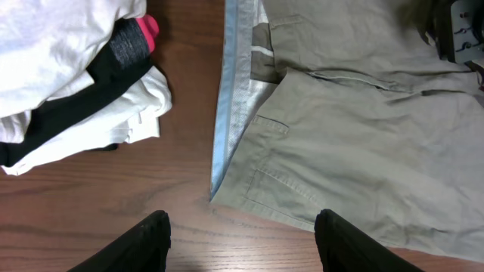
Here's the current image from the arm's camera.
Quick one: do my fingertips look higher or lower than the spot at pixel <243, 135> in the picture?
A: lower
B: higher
A: lower
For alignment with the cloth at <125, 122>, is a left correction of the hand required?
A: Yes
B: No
A: Yes
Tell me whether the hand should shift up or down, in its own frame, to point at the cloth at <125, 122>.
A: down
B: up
A: down
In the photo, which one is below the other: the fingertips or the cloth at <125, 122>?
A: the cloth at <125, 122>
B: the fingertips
B: the fingertips
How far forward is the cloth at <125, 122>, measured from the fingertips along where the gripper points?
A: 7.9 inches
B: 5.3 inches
A: 7.9 inches
